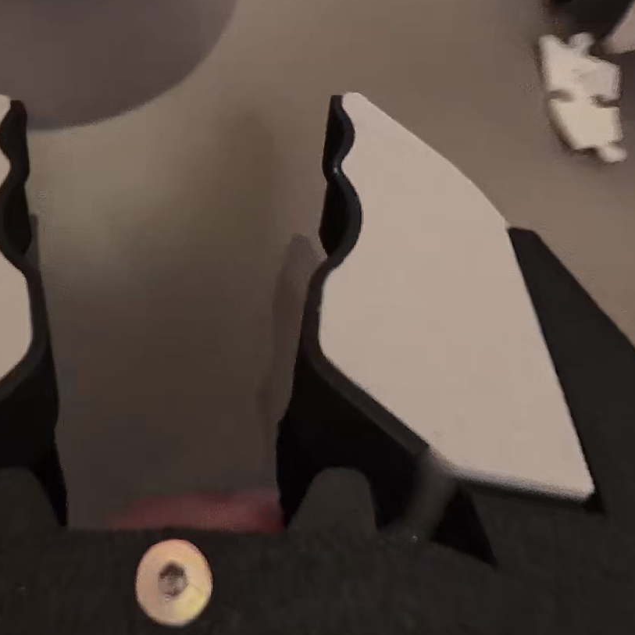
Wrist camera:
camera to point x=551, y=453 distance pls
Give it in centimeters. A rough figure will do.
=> about 7 centimeters
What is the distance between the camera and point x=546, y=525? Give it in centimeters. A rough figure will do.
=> about 7 centimeters
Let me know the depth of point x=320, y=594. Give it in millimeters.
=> about 57 millimeters
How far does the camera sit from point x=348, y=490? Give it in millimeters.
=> about 66 millimeters
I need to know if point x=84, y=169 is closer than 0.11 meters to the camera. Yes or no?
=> no
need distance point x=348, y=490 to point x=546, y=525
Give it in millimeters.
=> about 17 millimeters
